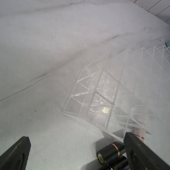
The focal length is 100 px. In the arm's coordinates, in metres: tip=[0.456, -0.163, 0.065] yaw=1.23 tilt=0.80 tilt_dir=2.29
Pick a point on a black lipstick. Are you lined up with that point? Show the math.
Black lipstick: pixel (110, 151)
Spot straight below the gripper: (56, 129)
Error right in the image ≈ 0.086 m
Error up in the image ≈ -0.036 m
Image right, in the arm's axes = (cos(yaw), sin(yaw)) = (cos(1.23), sin(1.23)) = (0.334, 0.942)
Image up, in the arm's axes = (-sin(yaw), cos(yaw)) = (-0.942, 0.334)
Move = error right × image right + error up × image up = 0.086 × (0.334, 0.942) + (-0.036) × (-0.942, 0.334) = (0.063, 0.069) m
Target = tip + move = (0.456, -0.163) + (0.063, 0.069) = (0.519, -0.094) m
Distance to move = √(0.063² + 0.069²) = 0.093 m
Lined up (within 0.02 m)? 0.093 ≥ 0.02, so no
